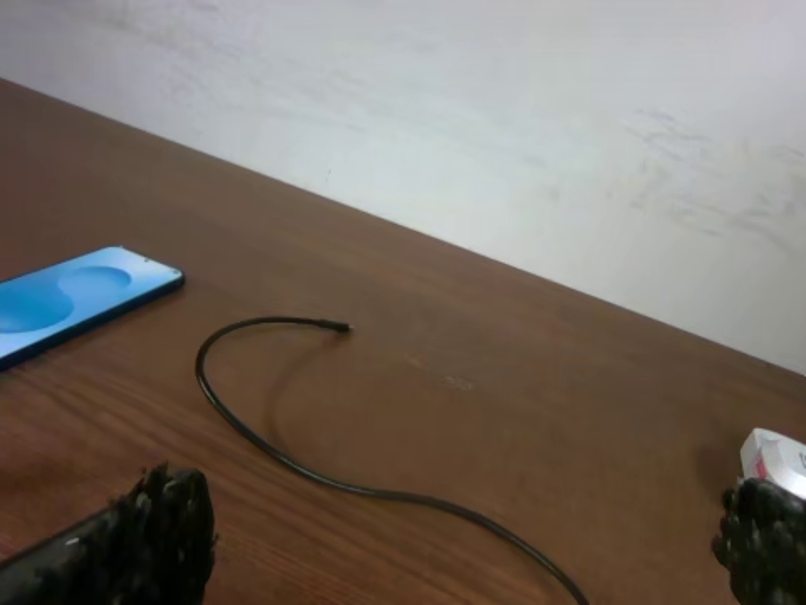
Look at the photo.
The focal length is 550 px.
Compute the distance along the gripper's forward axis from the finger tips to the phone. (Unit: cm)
23.3 cm
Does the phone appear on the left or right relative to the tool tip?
Left
